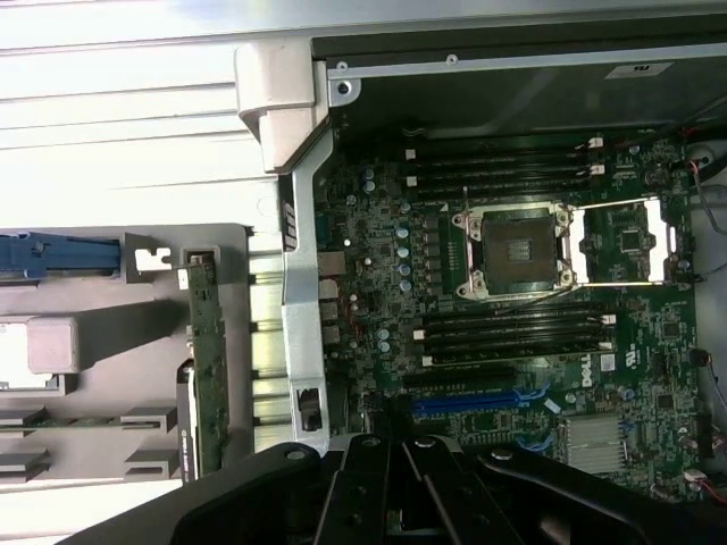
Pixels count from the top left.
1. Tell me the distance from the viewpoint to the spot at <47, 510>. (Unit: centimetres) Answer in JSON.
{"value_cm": 37.6}
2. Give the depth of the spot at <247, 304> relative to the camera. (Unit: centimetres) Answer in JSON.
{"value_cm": 36.8}
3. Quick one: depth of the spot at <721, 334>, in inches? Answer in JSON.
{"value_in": 14.5}
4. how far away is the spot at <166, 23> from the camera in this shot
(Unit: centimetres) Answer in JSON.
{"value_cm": 36.2}
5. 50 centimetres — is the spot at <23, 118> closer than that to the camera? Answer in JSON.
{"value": true}
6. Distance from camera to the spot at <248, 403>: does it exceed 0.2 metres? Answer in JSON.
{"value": true}
